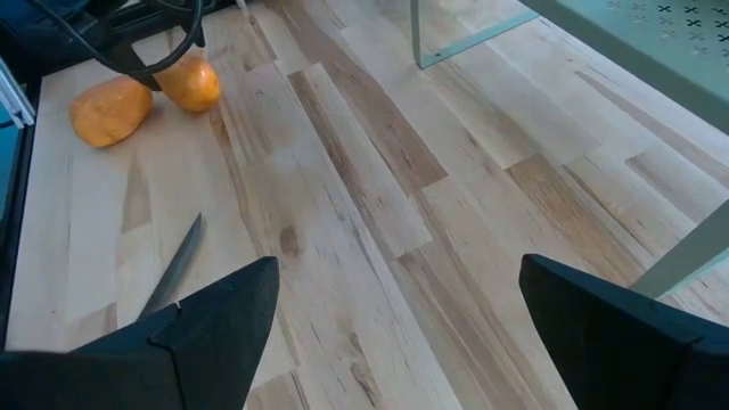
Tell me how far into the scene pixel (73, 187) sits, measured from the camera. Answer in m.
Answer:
Around 0.399 meters
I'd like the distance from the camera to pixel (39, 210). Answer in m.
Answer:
Around 0.388 meters
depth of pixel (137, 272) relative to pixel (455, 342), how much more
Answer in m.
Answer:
Around 0.069 meters
